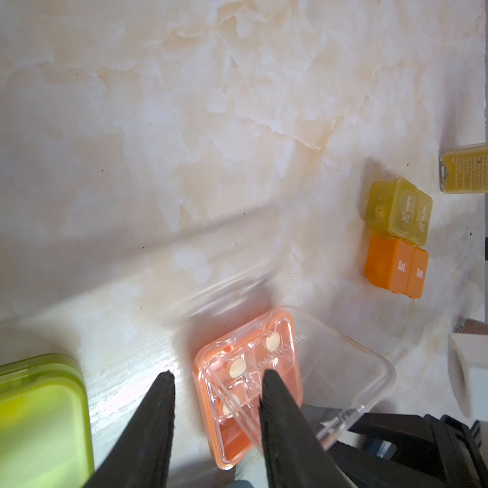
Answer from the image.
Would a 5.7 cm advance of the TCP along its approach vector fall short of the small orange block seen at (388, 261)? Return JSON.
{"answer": true}
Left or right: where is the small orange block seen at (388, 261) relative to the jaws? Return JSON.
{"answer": "right"}
